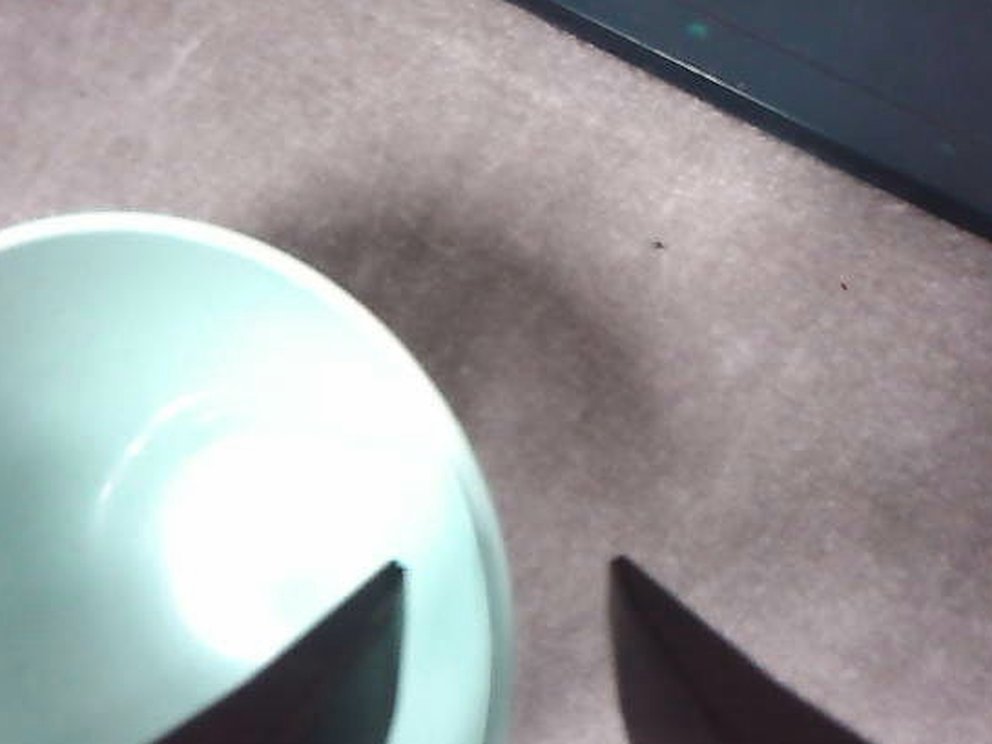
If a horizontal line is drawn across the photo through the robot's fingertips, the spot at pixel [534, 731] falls below it.
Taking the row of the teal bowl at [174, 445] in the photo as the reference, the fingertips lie below it.
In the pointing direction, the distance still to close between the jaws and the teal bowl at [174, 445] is 0.048 meters.
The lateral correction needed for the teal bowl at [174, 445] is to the left.
